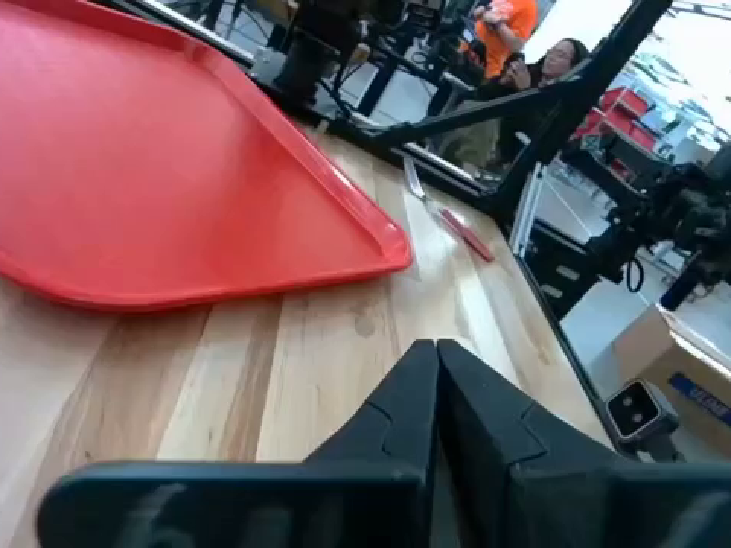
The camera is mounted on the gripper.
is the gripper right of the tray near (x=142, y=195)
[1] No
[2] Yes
[2] Yes

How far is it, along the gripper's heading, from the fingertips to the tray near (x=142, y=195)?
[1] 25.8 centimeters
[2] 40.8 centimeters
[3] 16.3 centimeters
[1] 25.8 centimeters

